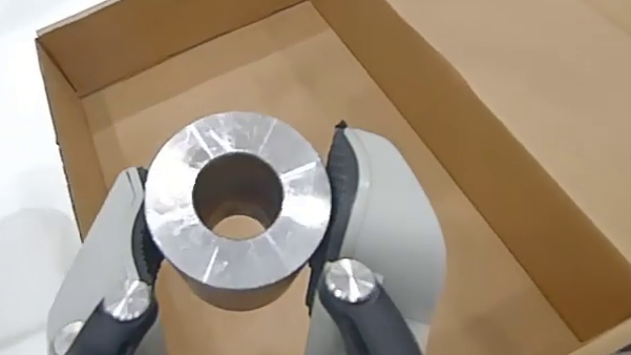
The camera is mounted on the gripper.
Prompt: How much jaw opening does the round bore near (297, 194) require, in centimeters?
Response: Around 4.0 centimeters

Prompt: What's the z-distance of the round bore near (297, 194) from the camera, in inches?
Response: Around 4.3 inches

